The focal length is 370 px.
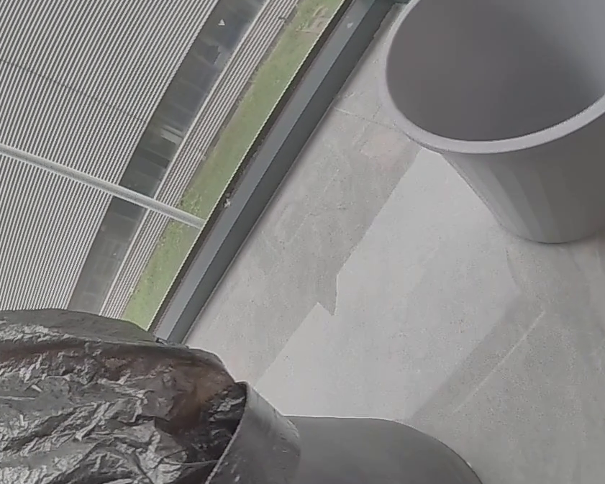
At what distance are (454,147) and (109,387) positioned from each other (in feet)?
0.878

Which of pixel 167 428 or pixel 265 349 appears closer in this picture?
pixel 167 428

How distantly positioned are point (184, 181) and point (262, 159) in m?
0.168

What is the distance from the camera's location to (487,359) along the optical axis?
421 mm

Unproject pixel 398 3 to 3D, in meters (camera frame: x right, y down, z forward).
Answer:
(0.206, -0.489, 0.728)

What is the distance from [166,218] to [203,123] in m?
0.217

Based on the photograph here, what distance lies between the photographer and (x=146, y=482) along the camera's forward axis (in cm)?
8.6

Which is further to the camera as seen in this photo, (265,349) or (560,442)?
(265,349)

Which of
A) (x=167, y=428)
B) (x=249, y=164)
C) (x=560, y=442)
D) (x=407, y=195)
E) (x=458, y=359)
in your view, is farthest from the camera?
(x=249, y=164)

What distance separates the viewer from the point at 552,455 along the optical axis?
33.1 centimetres

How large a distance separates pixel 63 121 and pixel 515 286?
0.732 m

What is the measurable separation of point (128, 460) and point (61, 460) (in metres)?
0.024

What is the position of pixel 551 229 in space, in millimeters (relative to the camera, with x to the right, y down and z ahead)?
(265, -23, 375)

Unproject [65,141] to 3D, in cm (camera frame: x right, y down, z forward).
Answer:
(-41.2, -19.9, 58.9)

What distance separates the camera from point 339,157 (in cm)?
70.6

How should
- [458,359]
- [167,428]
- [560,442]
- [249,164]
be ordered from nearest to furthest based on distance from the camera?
1. [167,428]
2. [560,442]
3. [458,359]
4. [249,164]

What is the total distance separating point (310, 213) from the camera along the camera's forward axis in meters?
0.708

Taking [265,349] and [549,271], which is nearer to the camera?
[549,271]

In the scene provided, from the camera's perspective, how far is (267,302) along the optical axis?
703mm

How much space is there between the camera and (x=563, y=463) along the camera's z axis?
0.320 metres

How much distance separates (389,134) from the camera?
2.109 feet

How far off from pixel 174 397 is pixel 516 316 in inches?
16.79

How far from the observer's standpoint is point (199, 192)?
79.6 centimetres
